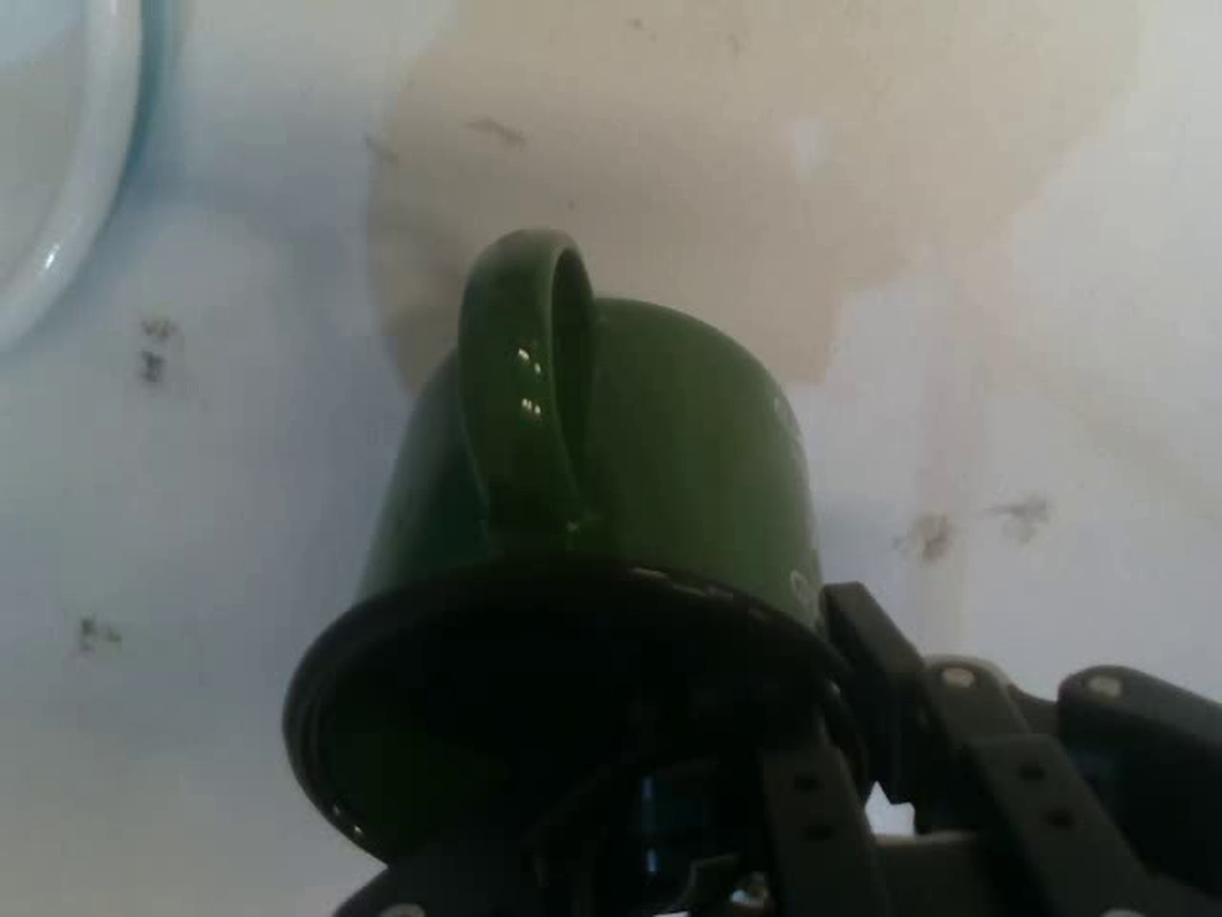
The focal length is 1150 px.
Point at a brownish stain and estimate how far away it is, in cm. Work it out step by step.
Position in the image: (762, 172)
Endpoints: (373, 194), (1037, 194)
Span in the image = 1037 - 373 = 664 px
True span: about 13.7 cm
Depth = focal length * true span / span in the image = 1150 * 13.7 / 664 = 23.7 cm
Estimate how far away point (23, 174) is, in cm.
24.3
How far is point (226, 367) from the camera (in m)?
0.26
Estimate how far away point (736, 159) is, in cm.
23.7
